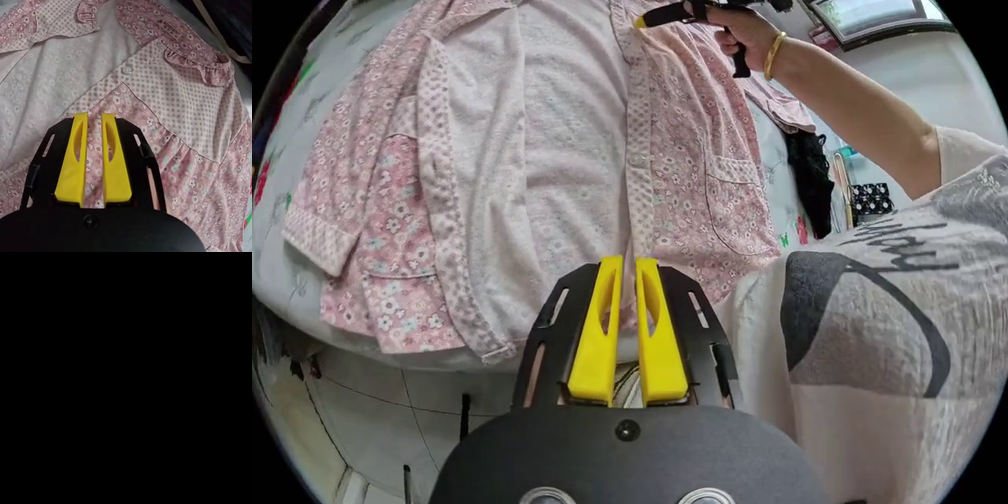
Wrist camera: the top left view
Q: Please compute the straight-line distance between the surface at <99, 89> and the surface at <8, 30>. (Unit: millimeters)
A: 227 mm
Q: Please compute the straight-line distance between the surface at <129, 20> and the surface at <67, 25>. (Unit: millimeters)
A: 115 mm
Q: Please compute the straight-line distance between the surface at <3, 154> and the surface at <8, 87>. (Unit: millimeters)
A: 111 mm
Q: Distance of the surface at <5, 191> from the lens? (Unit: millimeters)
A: 144 mm
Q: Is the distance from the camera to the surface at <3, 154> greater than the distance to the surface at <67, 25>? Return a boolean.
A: false
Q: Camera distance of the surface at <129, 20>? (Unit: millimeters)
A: 209 mm
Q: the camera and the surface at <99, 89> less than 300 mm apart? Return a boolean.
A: true
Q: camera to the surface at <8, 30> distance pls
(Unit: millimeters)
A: 150 mm
